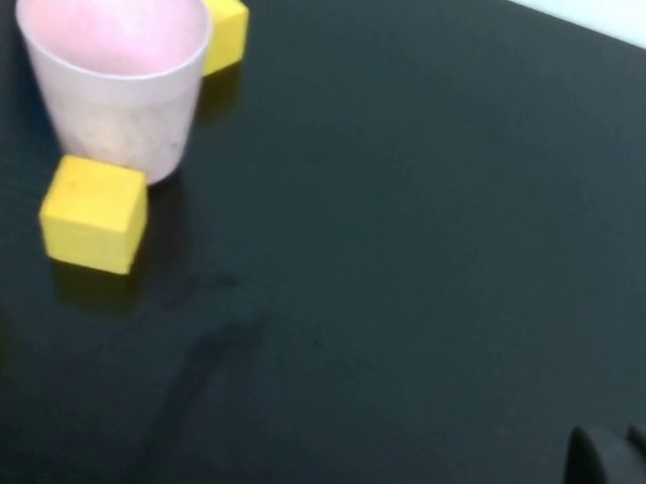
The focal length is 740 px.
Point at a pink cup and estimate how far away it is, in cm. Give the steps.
Pixel: (130, 121)
Edges: (36, 75), (201, 75)
Size in the image = 201 - 36 = 165 px
Physical size: about 7.5 cm
Distance = focal length * physical size / size in the image = 740 * 7.5 / 165 = 33.6 cm
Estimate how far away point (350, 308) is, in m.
0.39
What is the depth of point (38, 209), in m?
0.38
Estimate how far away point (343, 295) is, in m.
0.40
